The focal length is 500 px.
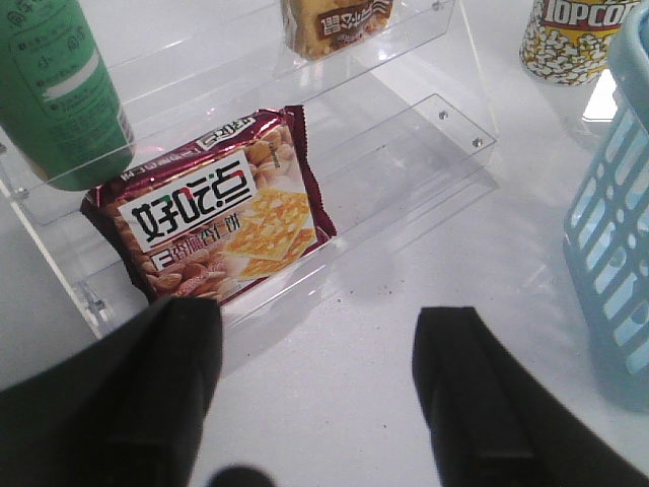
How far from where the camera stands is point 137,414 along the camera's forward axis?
0.255ft

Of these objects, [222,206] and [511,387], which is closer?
[511,387]

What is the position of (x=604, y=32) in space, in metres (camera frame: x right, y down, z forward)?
(0.262, -0.176, 0.471)

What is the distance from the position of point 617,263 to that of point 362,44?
0.774 ft

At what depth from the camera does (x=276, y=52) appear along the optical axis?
22.27 inches

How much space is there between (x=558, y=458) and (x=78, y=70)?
274mm

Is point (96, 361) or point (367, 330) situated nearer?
point (96, 361)

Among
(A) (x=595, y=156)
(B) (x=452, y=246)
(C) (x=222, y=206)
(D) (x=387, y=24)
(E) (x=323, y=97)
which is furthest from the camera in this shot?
(E) (x=323, y=97)

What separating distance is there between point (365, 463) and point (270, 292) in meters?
0.14

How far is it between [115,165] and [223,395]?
6.61 inches

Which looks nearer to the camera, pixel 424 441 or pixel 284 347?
pixel 424 441

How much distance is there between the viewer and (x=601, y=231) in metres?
0.35

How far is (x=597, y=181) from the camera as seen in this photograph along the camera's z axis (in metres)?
0.35

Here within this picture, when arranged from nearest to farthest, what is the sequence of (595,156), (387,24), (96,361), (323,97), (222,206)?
1. (96,361)
2. (222,206)
3. (595,156)
4. (387,24)
5. (323,97)

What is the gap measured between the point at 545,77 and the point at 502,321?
29.3cm

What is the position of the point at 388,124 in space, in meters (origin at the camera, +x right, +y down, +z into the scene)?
(0.064, -0.097, 0.499)

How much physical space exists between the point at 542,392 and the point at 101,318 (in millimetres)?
355

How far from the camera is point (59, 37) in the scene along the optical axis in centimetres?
24.3

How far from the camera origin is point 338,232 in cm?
42.1

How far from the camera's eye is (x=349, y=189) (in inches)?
17.68

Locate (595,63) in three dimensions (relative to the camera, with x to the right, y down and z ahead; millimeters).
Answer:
(273, -159, 506)

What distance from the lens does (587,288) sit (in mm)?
372

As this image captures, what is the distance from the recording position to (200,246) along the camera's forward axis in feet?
1.05
